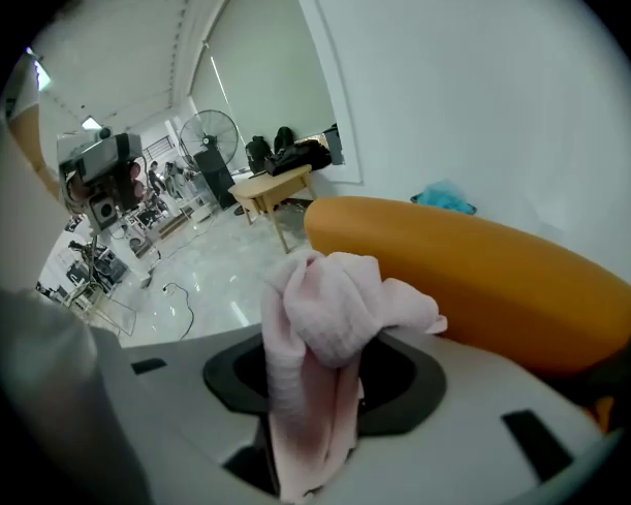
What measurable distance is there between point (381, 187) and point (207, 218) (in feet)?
8.755

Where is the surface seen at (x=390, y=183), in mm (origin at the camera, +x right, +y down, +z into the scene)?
(435, -401, 799)

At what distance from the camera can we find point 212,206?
2352mm

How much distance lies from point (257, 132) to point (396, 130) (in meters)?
1.639

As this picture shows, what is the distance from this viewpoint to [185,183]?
2142 millimetres

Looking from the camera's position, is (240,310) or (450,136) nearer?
(450,136)

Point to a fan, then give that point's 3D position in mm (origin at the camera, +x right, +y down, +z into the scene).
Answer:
(208, 141), at (-1374, -1375, 1495)

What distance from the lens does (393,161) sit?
2.283 ft

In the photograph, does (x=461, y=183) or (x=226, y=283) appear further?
(x=226, y=283)

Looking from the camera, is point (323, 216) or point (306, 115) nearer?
point (323, 216)

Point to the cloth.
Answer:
(330,317)

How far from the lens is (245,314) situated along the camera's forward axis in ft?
2.794

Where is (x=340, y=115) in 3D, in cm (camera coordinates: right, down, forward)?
(13.0, -76.1, 68.3)

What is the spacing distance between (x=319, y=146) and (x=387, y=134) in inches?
22.27

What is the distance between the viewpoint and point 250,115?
1.357 metres

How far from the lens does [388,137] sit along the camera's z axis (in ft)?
2.040

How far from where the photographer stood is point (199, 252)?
1.534 m

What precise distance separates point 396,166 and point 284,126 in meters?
1.148

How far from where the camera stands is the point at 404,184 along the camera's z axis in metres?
0.744
